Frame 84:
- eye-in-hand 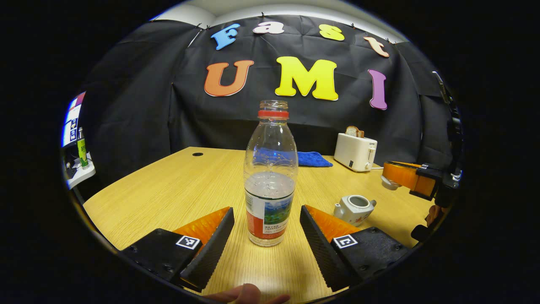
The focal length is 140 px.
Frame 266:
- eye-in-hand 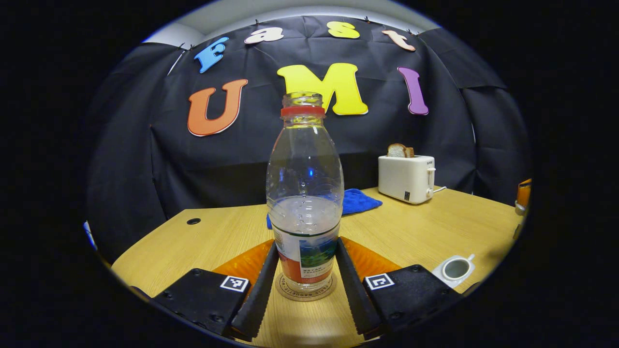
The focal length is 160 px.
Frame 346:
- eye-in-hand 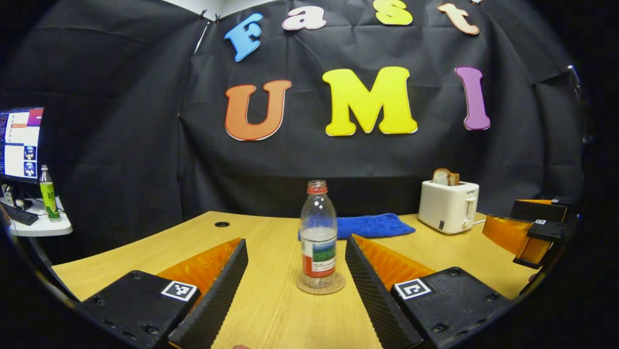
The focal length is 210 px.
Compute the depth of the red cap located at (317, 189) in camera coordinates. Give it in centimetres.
29.8 centimeters
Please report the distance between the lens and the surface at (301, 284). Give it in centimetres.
31.5 centimeters
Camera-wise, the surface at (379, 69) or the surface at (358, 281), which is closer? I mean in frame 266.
the surface at (358, 281)
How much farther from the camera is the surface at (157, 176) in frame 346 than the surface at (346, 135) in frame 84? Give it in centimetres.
15.8 centimeters
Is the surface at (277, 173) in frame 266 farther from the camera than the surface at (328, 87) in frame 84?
no
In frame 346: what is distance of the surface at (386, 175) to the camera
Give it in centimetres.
65.8 centimeters
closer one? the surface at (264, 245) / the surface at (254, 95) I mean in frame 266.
the surface at (264, 245)
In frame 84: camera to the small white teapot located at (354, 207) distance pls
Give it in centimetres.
16.8 centimeters
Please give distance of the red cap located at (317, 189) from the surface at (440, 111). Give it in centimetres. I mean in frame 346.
65.2 centimeters
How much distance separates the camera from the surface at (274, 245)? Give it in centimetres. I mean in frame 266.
12.5 centimeters
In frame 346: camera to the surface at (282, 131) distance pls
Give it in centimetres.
72.7 centimeters
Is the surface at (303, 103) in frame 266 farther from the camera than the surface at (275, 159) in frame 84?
no
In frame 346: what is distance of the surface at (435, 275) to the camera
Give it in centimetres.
7.3 centimeters
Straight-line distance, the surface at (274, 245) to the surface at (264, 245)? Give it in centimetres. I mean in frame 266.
0.9 centimeters
